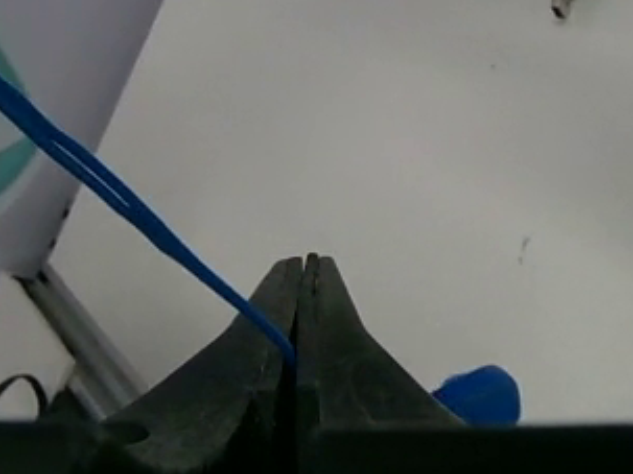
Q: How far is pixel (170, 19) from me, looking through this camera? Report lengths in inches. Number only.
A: 25.8
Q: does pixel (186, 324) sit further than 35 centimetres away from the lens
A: Yep
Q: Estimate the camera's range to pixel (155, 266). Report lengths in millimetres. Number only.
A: 574
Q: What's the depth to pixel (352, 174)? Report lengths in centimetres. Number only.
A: 44.8
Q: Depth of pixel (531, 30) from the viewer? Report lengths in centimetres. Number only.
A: 38.0
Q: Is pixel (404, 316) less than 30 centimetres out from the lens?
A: Nope
